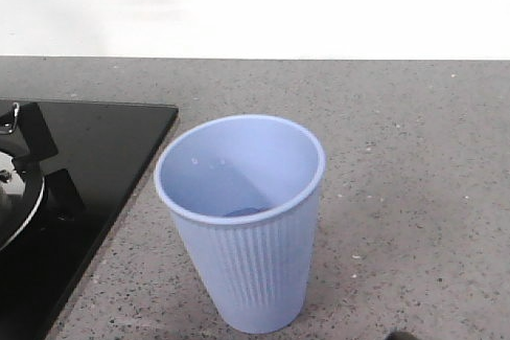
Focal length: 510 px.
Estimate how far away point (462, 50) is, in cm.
49.9
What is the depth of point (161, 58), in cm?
56.6
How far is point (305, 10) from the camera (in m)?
0.50
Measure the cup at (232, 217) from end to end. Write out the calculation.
Physical size ≈ 11.2 cm
Endpoints: (218, 312), (248, 115)
Size in the image = sqrt((248 - 218)^2 + (312 - 115)^2) = 199 px
